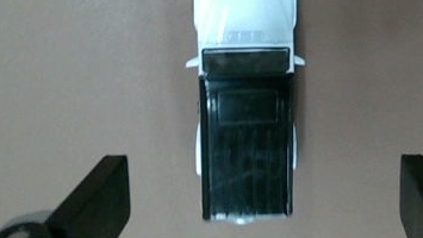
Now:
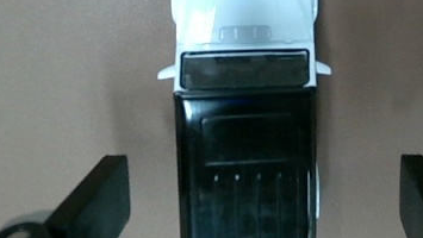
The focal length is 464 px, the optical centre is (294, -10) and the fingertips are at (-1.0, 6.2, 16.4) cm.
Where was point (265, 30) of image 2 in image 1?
[259, 34]
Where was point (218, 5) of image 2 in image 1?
[227, 16]
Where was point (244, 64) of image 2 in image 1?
[245, 57]
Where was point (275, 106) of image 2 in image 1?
[266, 85]
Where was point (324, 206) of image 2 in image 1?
[302, 154]
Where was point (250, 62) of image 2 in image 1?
[249, 56]
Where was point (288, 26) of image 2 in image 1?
[276, 31]
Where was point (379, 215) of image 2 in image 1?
[342, 158]
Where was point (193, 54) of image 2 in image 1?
[210, 50]
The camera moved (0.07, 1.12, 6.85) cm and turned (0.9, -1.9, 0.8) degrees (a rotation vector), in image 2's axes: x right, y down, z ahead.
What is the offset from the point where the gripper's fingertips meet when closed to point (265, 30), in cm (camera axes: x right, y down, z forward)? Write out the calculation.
Match in image 1: (259, 34)
Lens distortion: small, but the shift is too small to rely on once the turn is undone
Estimated depth ≈ 15.0 cm
Right of the camera = (x - centre x) * depth / focal length = (265 - 294) * 15.0 / 464 = -0.9 cm
Down from the camera = (y - centre y) * depth / focal length = (30 - (-10)) * 15.0 / 464 = 1.3 cm
From the fingertips = (right, down, depth) - fingertips = (-0.9, 1.3, 15.0) - (-1.0, 6.2, 16.4) = (0.1, -4.9, -1.4) cm
Between the fingers? no
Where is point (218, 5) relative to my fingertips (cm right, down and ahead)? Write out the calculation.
Match in image 1: (227, 16)
Lens distortion: small
Without the rotation = (227, 16) rotated by (-0.9, 1.9, -0.8) degrees = (243, 24)
Disparity in x = 243 - 218 = 25 px
Pixels from centre = 243 - 294 = -51 px
Depth = (focal length * move right - pixels from centre * move ahead) / disparity = (464 * 0.07 - (-51) * 6.85) / 25 = (32.48 - (-349.35)) / 25 = 381.83 / 25 = 15.3 cm
Right of the camera = (x - centre x) * depth / focal length = (218 - 294) * 15.3 / 464 = -2.5 cm
Down from the camera = (y - centre y) * depth / focal length = (5 - (-10)) * 15.3 / 464 = 0.5 cm
From the fingertips = (right, down, depth) - fingertips = (-2.5, 0.5, 15.3) - (-1.0, 6.2, 16.4) = (-1.5, -5.7, -1.1) cm
Between the fingers? no
